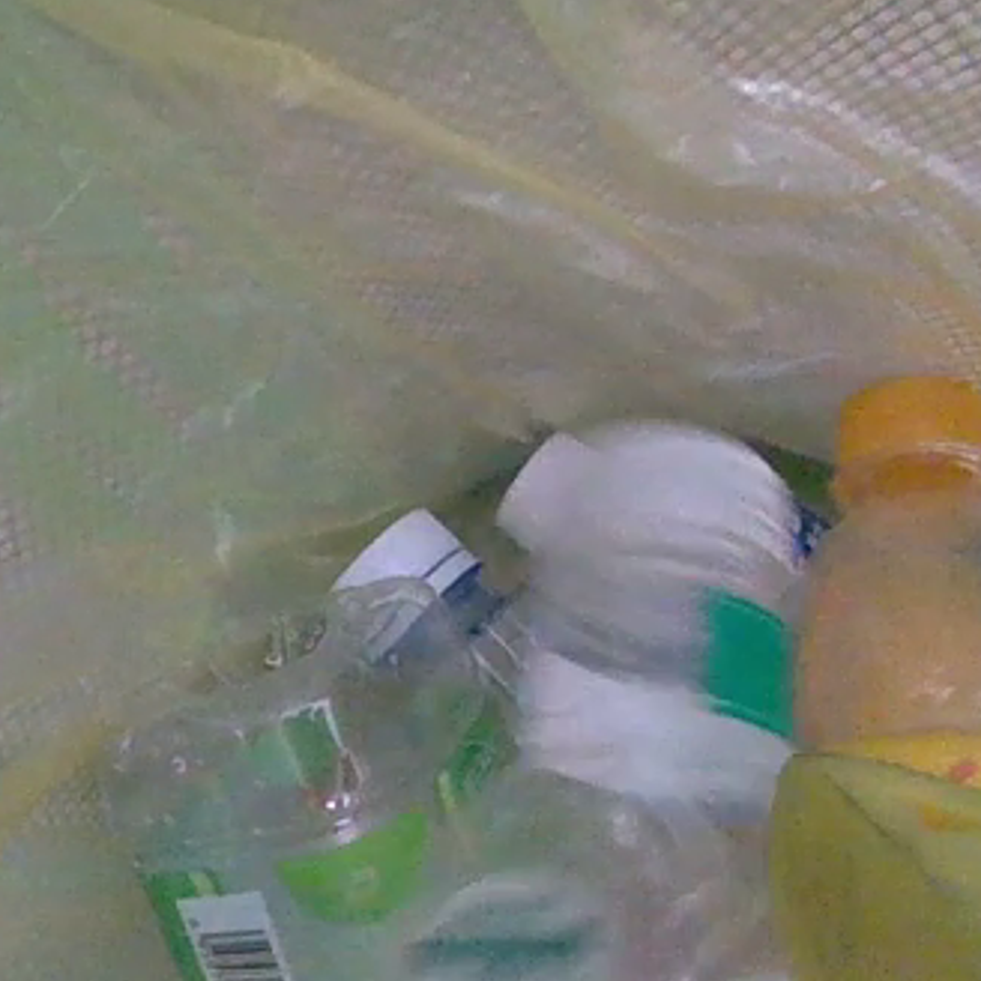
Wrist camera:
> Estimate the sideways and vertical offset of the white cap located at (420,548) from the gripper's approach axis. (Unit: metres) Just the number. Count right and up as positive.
0.012, -0.059
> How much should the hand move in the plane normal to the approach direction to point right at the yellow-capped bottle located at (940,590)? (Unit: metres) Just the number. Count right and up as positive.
0.100, -0.049
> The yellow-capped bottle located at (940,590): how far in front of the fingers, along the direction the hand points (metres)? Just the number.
0.095
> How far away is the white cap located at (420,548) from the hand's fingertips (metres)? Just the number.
0.134
